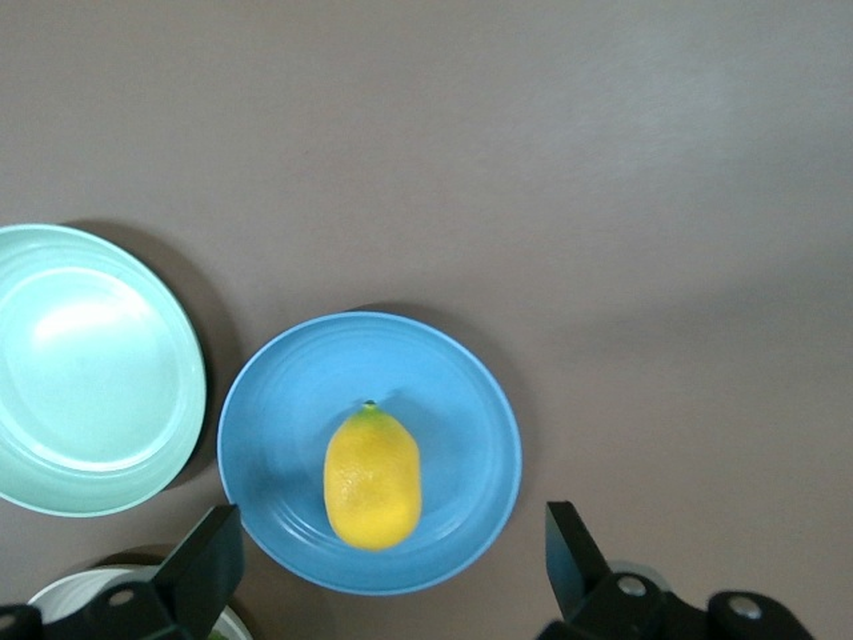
To get the blue plate at (339,360) straight ahead of the gripper, up or down in its camera view?
(a) up (b) down

(a)

How far left/right must the TCP travel to sit in line with the lemon at (371,470)?
(a) right 0.8 inches (b) left 0.8 inches

(b)

With 2 inches more along my pointing direction, would I still be short of the lemon at (371,470)?
(a) No (b) Yes

(b)

right of the claw: the blue plate at (339,360)?
(a) Yes (b) No

(b)

